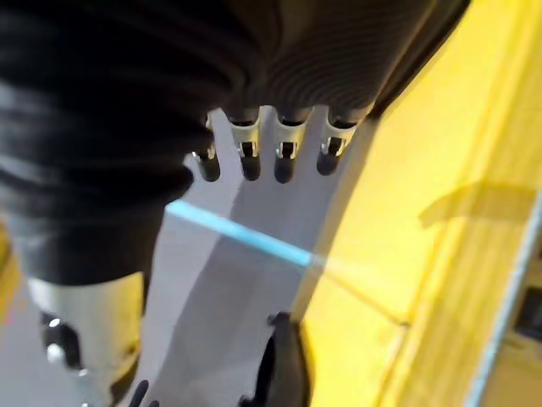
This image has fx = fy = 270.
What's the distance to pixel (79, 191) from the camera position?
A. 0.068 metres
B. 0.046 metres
A. 0.068 metres

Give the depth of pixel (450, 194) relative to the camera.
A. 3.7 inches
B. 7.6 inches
B. 7.6 inches

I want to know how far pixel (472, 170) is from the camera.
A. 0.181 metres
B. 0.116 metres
A. 0.181 metres

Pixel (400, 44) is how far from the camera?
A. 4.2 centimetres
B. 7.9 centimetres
B. 7.9 centimetres

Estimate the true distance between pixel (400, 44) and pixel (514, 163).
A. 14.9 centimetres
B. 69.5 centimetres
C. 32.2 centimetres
A. 14.9 centimetres

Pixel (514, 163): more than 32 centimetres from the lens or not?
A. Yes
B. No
B. No

